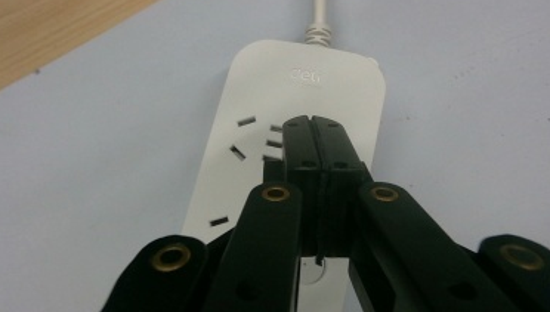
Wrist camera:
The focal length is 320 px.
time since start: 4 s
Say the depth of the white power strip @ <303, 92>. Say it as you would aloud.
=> one hundred thirty-seven millimetres
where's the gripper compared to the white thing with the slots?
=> the gripper is over the white power strip, covering part of it.
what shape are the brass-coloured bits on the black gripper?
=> small round rings
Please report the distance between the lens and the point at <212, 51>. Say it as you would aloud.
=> one hundred eighty-three millimetres
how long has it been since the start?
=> 4 seconds
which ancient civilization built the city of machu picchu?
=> the inca built machu picchu.
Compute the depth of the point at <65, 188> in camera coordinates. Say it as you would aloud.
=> one hundred seventy-eight millimetres
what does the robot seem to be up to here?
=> it seems to be reaching its gripper toward a power strip.
